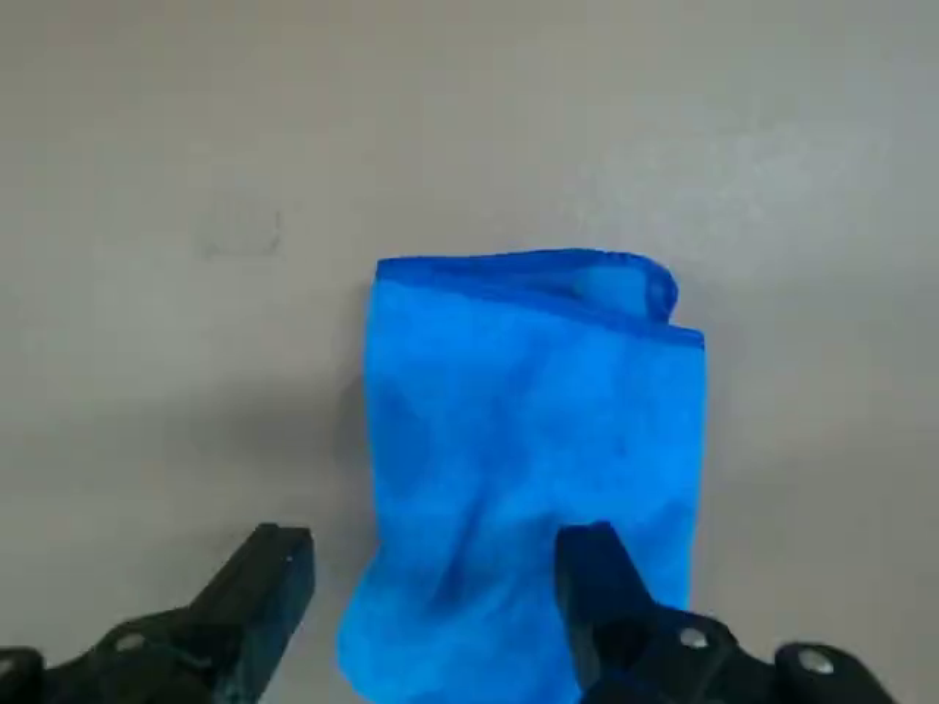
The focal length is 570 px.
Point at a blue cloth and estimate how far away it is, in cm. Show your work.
Position in the image: (527, 468)
Edge pixels: (373, 466), (698, 496)
Size in the image = √((698 − 373)² + (496 − 466)²) = 326 px
True size ≈ 9.8 cm
Depth = focal length × true size ÷ size in the image = 570 × 9.8 ÷ 326 = 17.1 cm
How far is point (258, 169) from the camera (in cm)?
20.1
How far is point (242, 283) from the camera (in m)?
0.205
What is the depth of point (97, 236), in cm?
20.6
